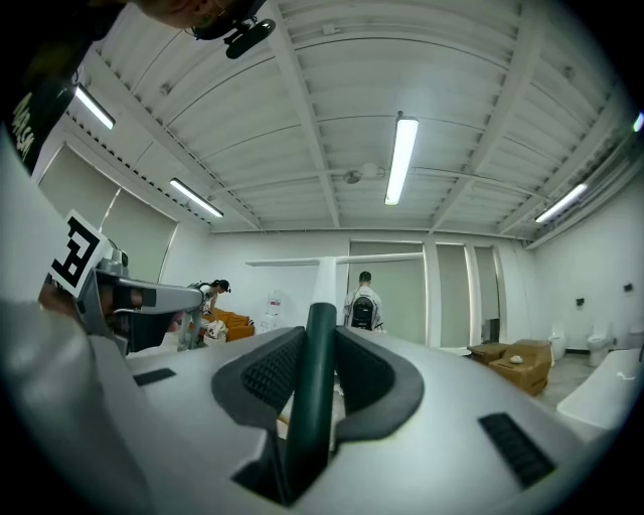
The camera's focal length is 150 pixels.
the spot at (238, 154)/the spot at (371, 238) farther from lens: the spot at (371, 238)
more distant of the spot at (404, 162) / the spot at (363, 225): the spot at (363, 225)
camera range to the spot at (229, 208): 10 ft
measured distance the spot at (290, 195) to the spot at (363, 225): 5 ft
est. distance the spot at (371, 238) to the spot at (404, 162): 6 ft
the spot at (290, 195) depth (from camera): 8 ft
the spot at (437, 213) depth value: 7 ft
